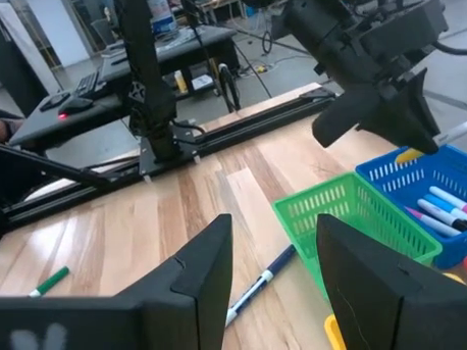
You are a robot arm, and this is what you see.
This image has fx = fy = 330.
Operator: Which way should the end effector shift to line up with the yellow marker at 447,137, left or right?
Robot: right
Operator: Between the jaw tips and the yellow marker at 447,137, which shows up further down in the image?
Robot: the jaw tips
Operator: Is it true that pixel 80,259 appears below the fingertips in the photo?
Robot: yes
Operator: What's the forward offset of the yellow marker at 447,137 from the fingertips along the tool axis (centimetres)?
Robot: 21.9
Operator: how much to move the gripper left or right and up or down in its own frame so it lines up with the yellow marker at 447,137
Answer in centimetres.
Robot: right: 19.1, down: 3.0
